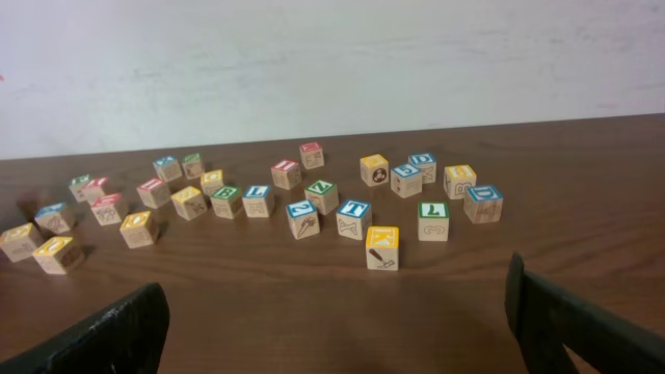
Question: Measure how far the spot at (650,103) and the spot at (175,238) are from each other. (in centimetres) Format: JSON
Answer: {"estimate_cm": 74.4}

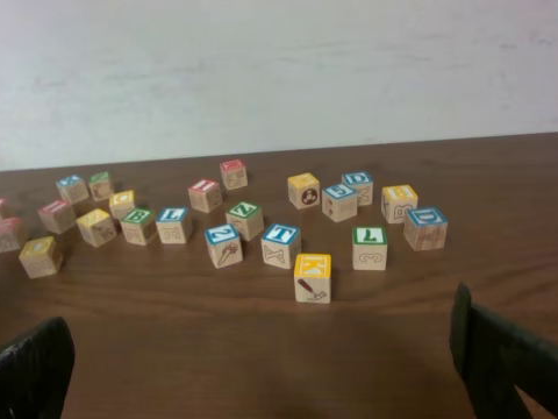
Question: Measure how far the spot at (270,357) and the spot at (4,184) are from each other. (in centimetres) Format: JSON
Answer: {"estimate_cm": 58.2}

